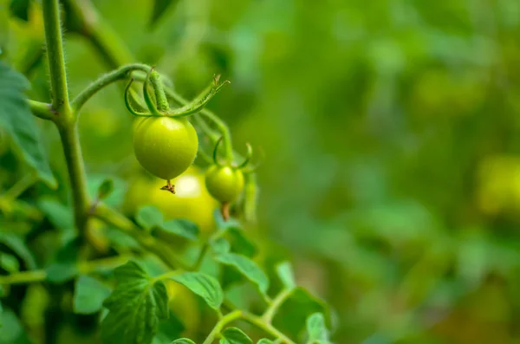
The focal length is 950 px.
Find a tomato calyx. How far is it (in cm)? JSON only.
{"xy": [163, 99], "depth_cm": 25.6}
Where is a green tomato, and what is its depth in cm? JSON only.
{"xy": [165, 145], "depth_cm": 25.5}
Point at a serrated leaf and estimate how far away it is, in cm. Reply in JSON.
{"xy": [246, 269], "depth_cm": 28.5}
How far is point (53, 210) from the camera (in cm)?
32.7
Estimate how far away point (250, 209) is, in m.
0.316
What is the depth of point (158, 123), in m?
0.255
